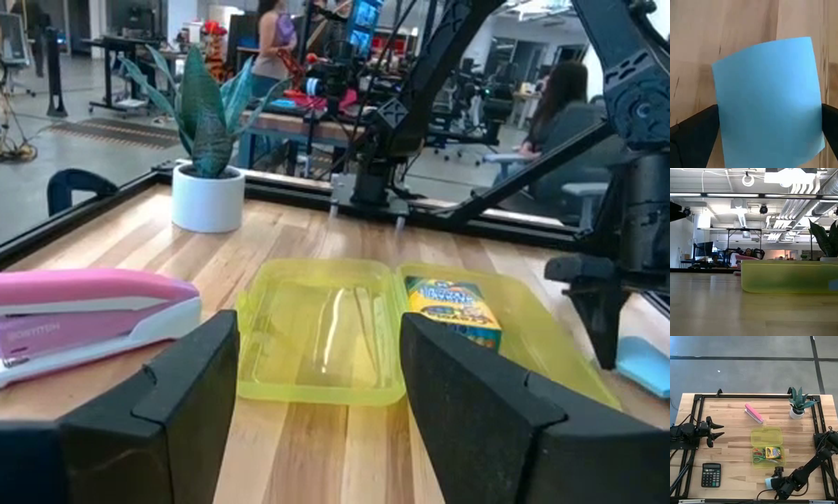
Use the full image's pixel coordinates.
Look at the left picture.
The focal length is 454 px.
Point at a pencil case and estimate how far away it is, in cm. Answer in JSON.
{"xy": [324, 329], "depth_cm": 42.2}
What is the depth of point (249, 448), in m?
0.288
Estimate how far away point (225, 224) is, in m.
0.611
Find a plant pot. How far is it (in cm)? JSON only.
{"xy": [208, 196], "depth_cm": 58.6}
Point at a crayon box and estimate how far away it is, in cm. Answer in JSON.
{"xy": [450, 308], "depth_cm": 39.5}
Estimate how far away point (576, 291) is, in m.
0.432
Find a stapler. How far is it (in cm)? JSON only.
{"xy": [75, 322], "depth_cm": 32.3}
